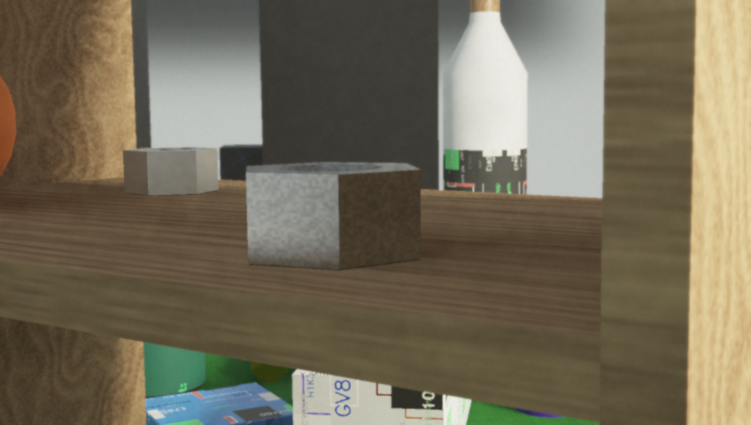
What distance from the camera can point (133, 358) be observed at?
0.51 meters

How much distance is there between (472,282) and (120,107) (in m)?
0.33

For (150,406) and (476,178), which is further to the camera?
(476,178)

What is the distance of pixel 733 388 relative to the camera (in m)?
0.17

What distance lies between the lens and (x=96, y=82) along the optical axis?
480 mm

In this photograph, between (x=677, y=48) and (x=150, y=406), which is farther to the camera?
(x=150, y=406)

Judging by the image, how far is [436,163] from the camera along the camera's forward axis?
10.525 ft

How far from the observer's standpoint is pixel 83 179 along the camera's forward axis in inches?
18.76

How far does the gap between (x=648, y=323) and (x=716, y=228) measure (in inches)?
0.73

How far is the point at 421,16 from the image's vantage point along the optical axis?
10.351ft

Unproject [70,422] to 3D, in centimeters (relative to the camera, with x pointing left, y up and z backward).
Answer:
(14.1, -9.7, -47.8)

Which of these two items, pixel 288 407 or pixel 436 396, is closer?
pixel 436 396

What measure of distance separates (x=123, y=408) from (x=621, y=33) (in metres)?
0.41

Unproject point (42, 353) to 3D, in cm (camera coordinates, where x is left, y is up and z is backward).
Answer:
(14.9, -6.3, -46.3)

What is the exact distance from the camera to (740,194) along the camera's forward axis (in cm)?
16.6

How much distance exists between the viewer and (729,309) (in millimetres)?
164

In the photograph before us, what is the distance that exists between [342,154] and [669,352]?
3.04 metres

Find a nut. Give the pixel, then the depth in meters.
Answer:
[170,171], 0.396 meters
